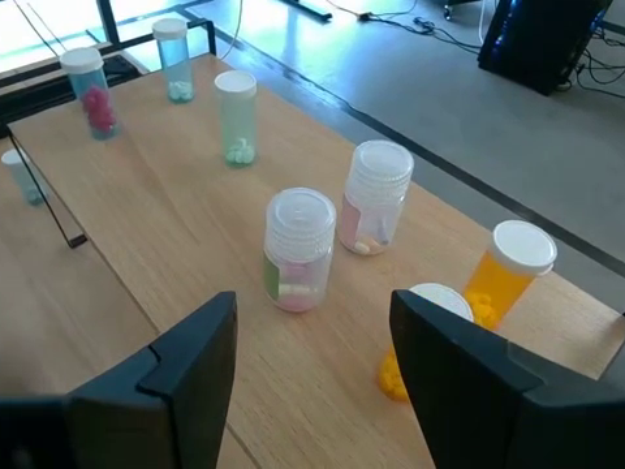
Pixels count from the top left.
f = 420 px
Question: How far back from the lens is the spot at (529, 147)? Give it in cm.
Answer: 203

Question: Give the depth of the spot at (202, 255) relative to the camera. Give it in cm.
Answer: 25

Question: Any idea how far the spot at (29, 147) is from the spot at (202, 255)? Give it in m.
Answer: 0.18

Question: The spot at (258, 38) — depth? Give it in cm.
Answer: 270

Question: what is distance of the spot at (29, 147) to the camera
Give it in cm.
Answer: 30

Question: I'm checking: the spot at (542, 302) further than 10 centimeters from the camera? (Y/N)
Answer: Y

